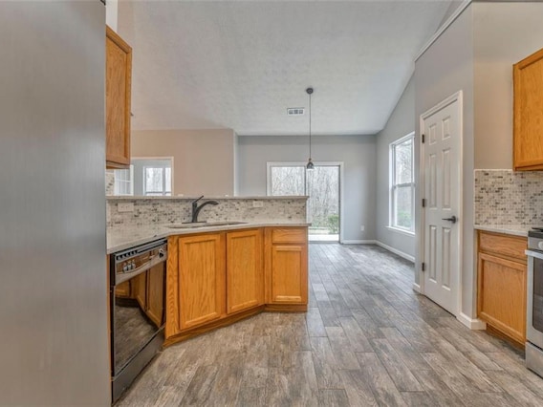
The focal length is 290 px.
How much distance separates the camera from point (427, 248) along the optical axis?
322cm

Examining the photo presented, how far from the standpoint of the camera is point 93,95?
2.75 ft

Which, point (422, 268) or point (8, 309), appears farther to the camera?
point (422, 268)

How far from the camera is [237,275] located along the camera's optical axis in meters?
2.67

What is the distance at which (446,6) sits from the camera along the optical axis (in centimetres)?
357

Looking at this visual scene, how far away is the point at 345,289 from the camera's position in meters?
3.60

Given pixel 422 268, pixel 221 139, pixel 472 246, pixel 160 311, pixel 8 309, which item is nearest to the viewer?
pixel 8 309

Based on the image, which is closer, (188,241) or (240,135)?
(188,241)

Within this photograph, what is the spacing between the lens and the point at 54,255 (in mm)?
684

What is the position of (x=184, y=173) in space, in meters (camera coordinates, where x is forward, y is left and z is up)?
(6.69, 2.00, 0.69)

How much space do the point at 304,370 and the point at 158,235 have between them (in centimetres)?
136

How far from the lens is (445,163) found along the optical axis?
2898 mm

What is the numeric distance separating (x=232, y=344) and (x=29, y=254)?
6.42 ft

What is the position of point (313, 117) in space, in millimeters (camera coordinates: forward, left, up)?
(6253, -919, 1870)

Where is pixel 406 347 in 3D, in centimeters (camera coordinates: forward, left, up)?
(217, -104, -110)

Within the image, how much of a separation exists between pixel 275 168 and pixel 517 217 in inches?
210

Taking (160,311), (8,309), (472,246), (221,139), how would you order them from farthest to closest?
(221,139) → (472,246) → (160,311) → (8,309)

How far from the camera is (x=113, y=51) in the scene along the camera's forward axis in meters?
1.85

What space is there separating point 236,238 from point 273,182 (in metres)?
4.75

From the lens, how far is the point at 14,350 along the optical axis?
577 mm

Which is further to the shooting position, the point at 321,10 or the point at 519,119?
the point at 321,10

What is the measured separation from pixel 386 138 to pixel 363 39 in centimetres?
277

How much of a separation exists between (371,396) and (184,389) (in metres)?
1.10
